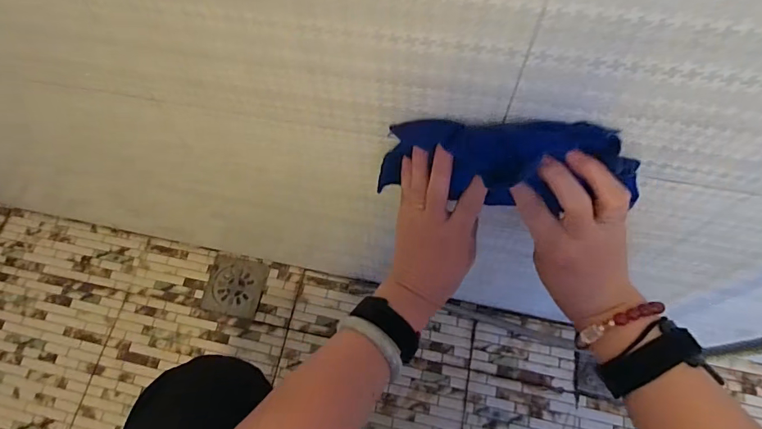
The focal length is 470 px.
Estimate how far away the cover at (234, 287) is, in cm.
80.4
